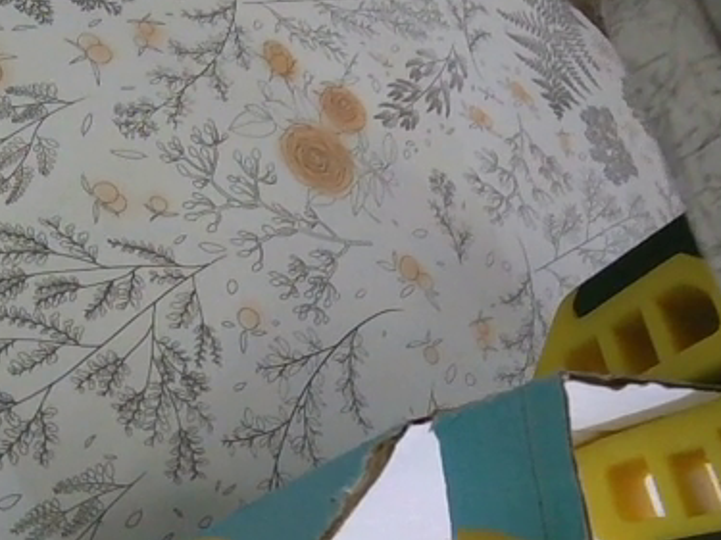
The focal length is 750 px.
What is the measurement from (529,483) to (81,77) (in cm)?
24.3

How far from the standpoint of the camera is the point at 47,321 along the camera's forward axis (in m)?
0.23

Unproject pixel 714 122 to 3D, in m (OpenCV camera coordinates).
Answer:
(0.029, -0.012, 0.064)

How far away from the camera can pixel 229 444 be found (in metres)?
0.25

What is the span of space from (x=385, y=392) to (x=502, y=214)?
0.15 m

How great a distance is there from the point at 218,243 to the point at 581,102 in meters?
0.34

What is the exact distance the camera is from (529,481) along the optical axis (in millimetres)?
114

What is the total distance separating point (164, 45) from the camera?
32.1cm

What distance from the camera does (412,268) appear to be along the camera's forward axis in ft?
1.14

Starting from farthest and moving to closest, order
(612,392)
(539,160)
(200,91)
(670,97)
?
(539,160) → (200,91) → (612,392) → (670,97)

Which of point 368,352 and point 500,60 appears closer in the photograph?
point 368,352

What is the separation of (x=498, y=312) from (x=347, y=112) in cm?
12.4

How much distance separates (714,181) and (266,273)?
24.2 cm

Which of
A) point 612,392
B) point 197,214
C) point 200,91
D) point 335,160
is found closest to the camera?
point 612,392

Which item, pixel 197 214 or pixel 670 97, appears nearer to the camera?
pixel 670 97

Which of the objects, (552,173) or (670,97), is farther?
(552,173)

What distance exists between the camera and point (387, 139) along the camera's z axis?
15.05 inches

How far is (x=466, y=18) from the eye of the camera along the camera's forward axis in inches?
19.23

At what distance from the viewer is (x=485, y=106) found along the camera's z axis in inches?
17.85

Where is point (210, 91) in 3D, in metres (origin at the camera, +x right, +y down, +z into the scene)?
(-0.065, -0.077, 0.325)

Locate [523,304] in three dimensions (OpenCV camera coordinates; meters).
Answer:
(0.083, 0.018, 0.385)

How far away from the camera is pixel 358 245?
33.4 cm

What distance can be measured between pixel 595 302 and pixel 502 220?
0.26 metres
